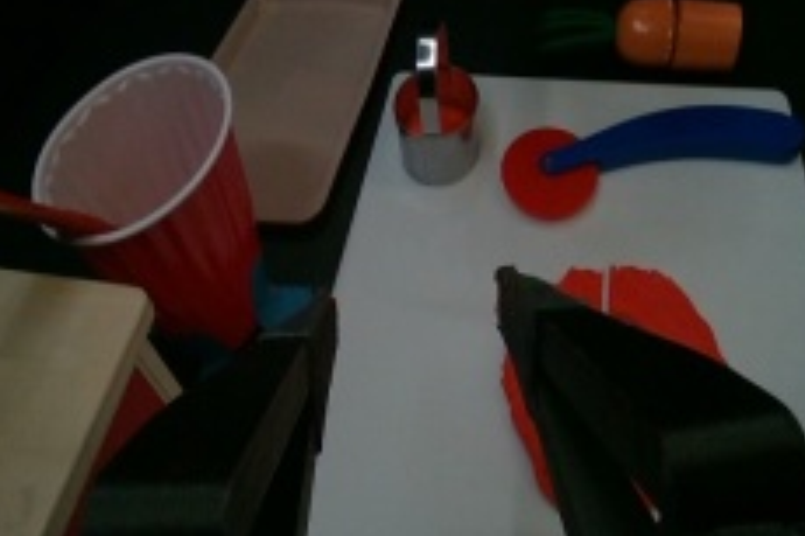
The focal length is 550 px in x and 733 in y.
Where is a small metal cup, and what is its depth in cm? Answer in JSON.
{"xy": [435, 117], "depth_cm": 29.6}
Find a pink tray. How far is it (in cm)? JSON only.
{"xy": [302, 57], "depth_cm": 40.7}
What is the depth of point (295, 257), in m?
0.32
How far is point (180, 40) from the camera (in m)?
0.45
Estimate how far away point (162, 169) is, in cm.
28.8
